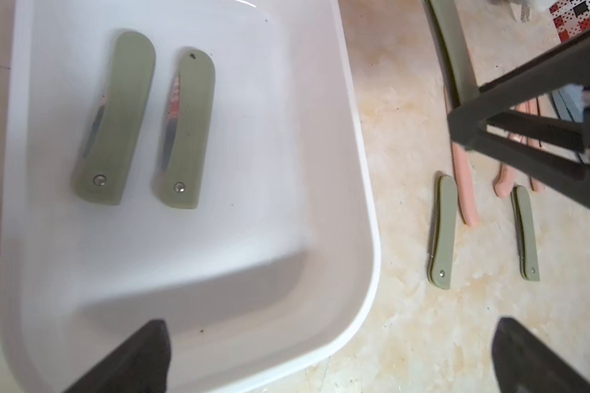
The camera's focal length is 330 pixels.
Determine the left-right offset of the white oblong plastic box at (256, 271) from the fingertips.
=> 4.6 centimeters to the left.
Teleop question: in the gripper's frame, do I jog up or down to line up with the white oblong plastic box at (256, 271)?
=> Down.
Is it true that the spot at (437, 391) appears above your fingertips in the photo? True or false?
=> False.
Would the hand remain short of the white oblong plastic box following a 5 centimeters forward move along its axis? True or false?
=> True.
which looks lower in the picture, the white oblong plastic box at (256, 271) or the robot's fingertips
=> The robot's fingertips.
